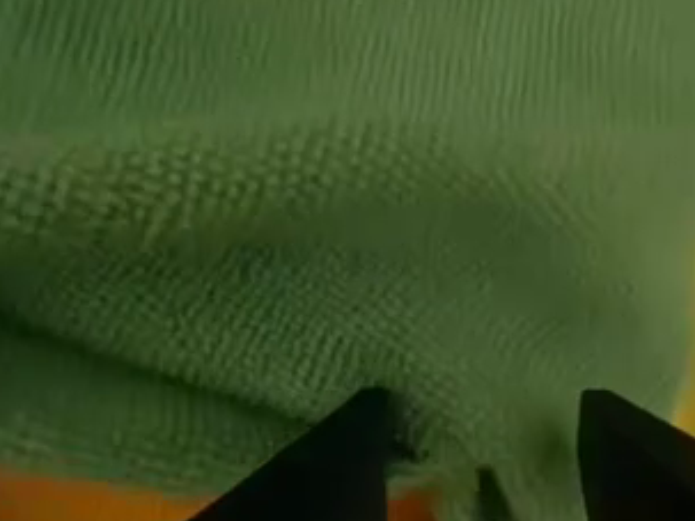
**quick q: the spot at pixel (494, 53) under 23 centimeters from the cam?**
yep

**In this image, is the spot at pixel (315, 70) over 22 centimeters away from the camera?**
nope

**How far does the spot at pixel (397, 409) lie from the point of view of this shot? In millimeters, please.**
The depth is 106 millimeters.

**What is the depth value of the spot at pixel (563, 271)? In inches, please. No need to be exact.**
4 inches, roughly.

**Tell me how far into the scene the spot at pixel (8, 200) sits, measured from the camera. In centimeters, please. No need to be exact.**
It's 10 centimeters away.

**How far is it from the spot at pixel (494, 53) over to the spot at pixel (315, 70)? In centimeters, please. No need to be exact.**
It's about 3 centimeters.

